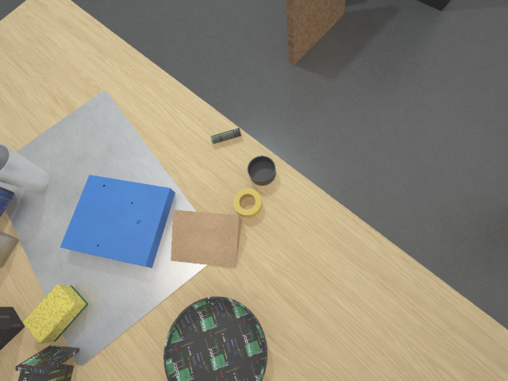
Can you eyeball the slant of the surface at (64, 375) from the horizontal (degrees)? 90°.
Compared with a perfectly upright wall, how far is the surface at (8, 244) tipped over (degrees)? 0°.
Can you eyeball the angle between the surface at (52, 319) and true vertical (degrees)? 89°.
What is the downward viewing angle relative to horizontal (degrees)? 68°.
